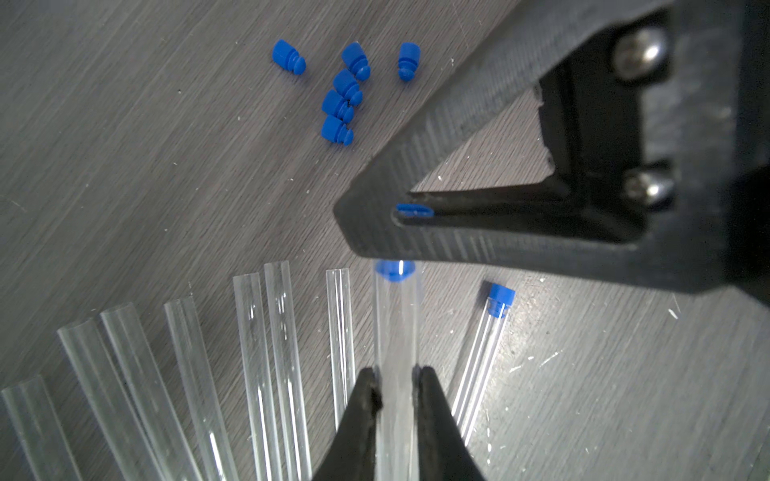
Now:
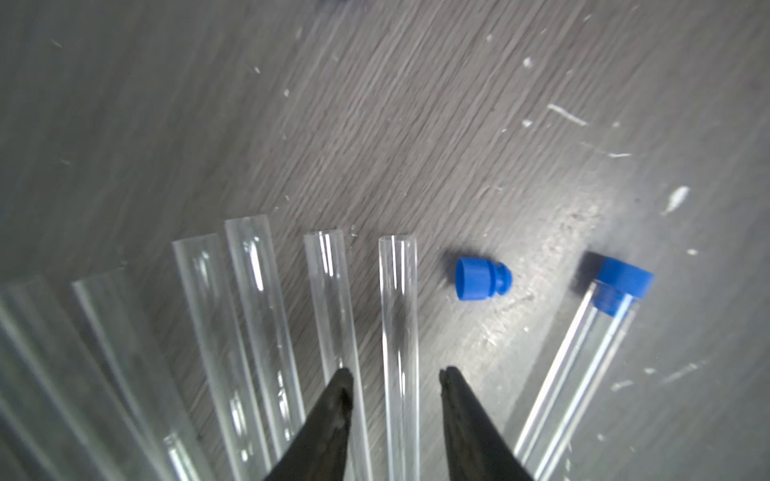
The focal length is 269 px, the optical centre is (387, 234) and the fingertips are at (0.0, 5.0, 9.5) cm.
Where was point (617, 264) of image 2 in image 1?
[497, 286]
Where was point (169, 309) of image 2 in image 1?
[217, 325]
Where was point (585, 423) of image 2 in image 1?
[495, 398]
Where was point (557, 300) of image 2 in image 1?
[469, 311]
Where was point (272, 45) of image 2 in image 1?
[301, 167]
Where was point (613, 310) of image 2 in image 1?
[497, 314]
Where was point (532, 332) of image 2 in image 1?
[455, 333]
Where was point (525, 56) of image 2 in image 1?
[438, 174]
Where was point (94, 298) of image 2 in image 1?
[174, 315]
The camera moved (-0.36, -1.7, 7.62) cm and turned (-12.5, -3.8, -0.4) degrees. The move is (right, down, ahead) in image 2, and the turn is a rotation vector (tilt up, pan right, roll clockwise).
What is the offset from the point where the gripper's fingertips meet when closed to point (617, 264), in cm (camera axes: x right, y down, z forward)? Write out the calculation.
Same point in image 1: (497, 286)
Lens distortion: small
Corrected for the turn = (497, 286) rotated by (12.5, 3.8, 0.4) degrees = (516, 228)
Shift in x = 516 - 617 = -101 px
Pixels from centre = 516 - 387 = 129 px
Depth = (focal length × move right - pixels from centre × move ahead) / shift = (269 × (-0.36) - 129 × 7.62) / (-101) = (-96.84 - 982.98) / (-101) = -1079.82 / (-101) = 10.7 cm
Right of the camera = (x - centre x) × depth / focal length = (617 - 387) × 10.7 / 269 = 9.1 cm
Down from the camera = (y - centre y) × depth / focal length = (264 - 234) × 10.7 / 269 = 1.2 cm
Offset = (right, down, depth) - fingertips = (9.1, 1.2, 10.7) - (0.0, 5.0, 9.5) = (9.1, -3.8, 1.2) cm
Is that point where the fingertips would close? no
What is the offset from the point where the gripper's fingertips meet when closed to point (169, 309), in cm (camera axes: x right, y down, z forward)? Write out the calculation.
Same point in image 1: (217, 325)
Lens distortion: small
Corrected for the turn = (217, 325) rotated by (12.5, 3.8, 0.4) degrees = (248, 260)
Shift in x = 248 - 169 = 79 px
Pixels from centre = 248 - 387 = -139 px
Depth = (focal length × move right - pixels from centre × move ahead) / shift = (269 × (-0.36) - (-139) × 7.62) / 79 = (-96.84 - (-1059.18)) / 79 = 962.34 / 79 = 12.2 cm
Right of the camera ≈ -10.0 cm
Down from the camera ≈ 3.2 cm
Offset = (right, down, depth) - fingertips = (-10.0, 3.2, 12.2) - (0.0, 5.0, 9.5) = (-10.0, -1.8, 2.7) cm
Is that point where the fingertips would close? no
